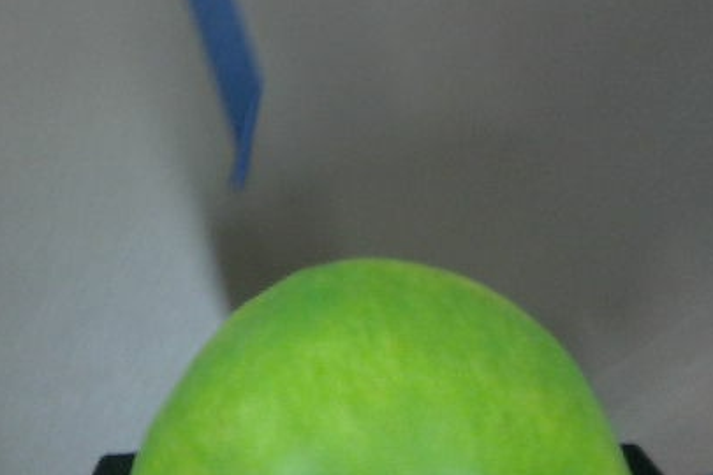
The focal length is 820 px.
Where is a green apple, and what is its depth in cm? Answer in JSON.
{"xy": [381, 435], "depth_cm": 13.0}
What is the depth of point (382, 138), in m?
0.177
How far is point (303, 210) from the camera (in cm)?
18.1
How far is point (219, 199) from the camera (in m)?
0.182
